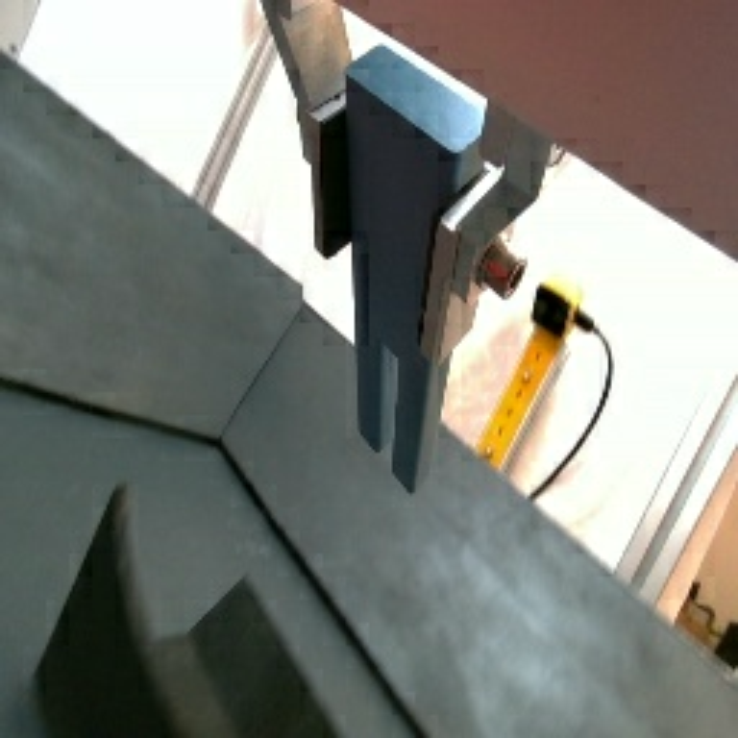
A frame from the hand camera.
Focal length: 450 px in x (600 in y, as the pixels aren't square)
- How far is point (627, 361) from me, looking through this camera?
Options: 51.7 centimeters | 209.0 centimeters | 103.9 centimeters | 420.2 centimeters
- 51.7 centimeters
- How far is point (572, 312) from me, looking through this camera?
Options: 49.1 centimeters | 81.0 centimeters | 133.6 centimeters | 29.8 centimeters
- 49.1 centimeters
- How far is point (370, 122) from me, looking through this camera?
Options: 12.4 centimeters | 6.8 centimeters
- 12.4 centimeters
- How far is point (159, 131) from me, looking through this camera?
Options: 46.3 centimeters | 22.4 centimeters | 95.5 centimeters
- 95.5 centimeters
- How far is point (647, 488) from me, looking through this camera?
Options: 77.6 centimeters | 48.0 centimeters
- 48.0 centimeters
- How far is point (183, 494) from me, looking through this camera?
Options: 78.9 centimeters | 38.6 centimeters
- 38.6 centimeters
